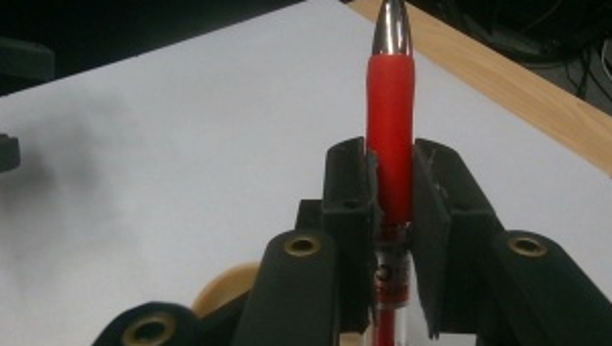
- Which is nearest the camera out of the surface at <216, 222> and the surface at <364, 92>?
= surface at <216, 222>
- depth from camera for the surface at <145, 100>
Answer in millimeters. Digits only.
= 436
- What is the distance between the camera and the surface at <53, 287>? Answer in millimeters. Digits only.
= 301
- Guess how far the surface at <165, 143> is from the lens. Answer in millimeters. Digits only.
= 390
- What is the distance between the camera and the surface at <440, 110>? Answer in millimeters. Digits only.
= 394
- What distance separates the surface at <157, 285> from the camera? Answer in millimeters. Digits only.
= 296
